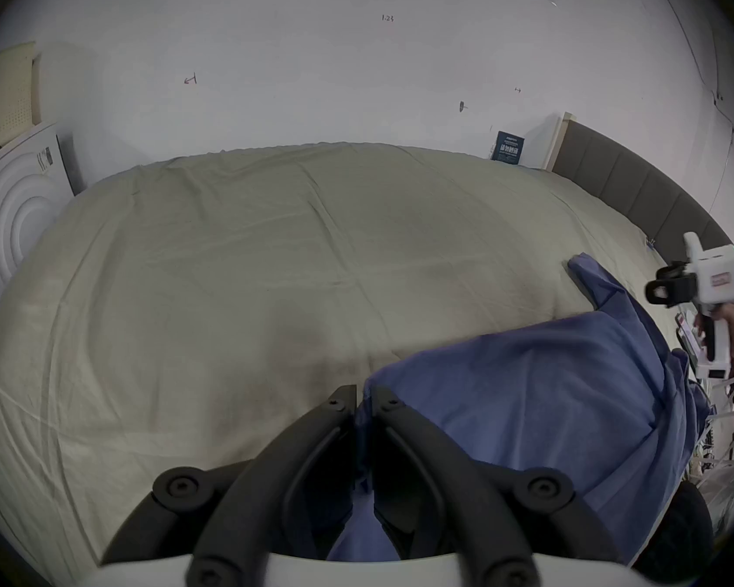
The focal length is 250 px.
For my depth test, please say which of pixel (231, 272) and pixel (502, 98) is the farther object. Pixel (502, 98) lies farther out.
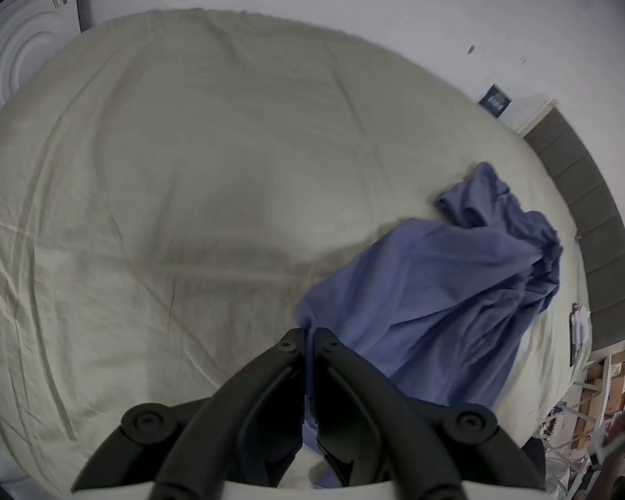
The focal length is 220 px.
For my depth test, please say which of pixel (431, 307) and pixel (400, 201) is the farther object. Pixel (400, 201) lies farther out.
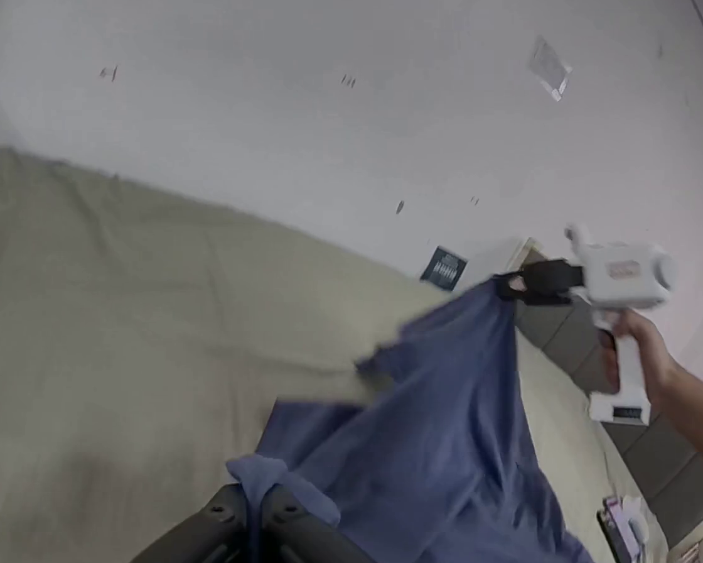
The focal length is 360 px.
For my depth test, please say which of pixel (125, 142) and pixel (383, 200) is the farther object. Pixel (383, 200) lies farther out.
